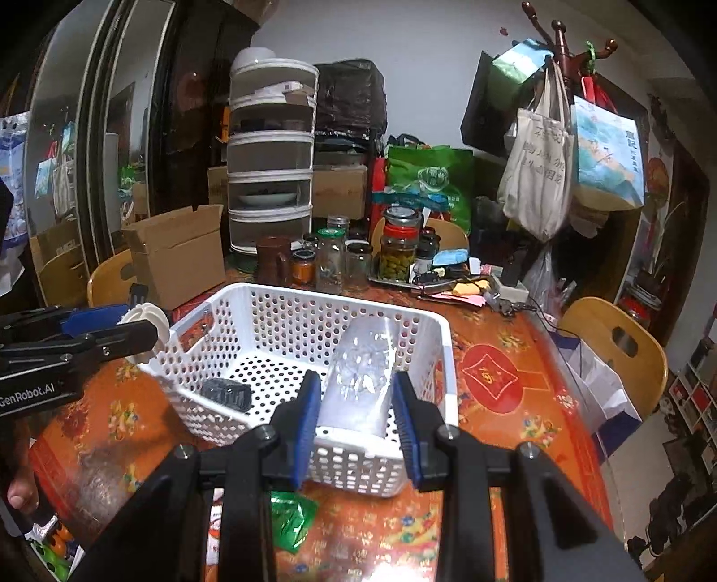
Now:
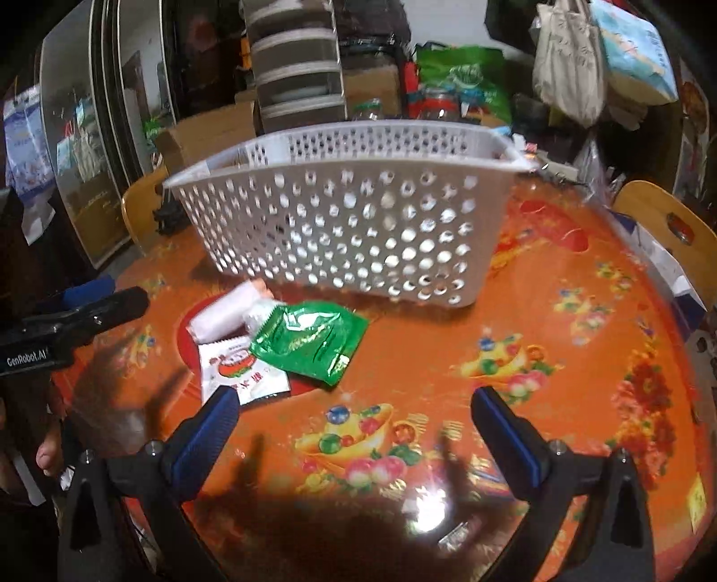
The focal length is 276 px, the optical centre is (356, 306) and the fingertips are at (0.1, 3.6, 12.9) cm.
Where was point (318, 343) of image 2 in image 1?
[283, 522]
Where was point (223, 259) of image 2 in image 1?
[192, 425]
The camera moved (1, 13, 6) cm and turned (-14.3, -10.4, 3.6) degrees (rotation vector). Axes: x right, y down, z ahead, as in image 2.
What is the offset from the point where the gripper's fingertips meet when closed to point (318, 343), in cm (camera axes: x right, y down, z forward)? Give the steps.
Same point in image 1: (283, 522)
Lens distortion: too large to triangulate
Depth by eye ≈ 19.5 cm
Right of the camera = (x - centre x) × depth / focal length = (318 - 356) × 19.5 / 276 = -2.7 cm
Down from the camera = (y - centre y) × depth / focal length = (343 - 306) × 19.5 / 276 = 2.6 cm
Offset = (right, down, depth) - fingertips = (-2.7, 2.6, 19.5) - (0.1, 3.6, 12.9) = (-2.8, -1.0, 6.6) cm
Between the fingers? no
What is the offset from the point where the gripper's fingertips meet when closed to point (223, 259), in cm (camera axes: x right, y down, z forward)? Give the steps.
Same point in image 1: (192, 425)
Lens distortion: too large to triangulate
Depth by eye ≈ 25.5 cm
Right of the camera ≈ -13.6 cm
Down from the camera ≈ -4.8 cm
Offset = (right, down, depth) - fingertips = (-13.6, -4.8, 25.5) - (0.1, 3.6, 12.9) = (-13.7, -8.4, 12.6) cm
Between the fingers? no
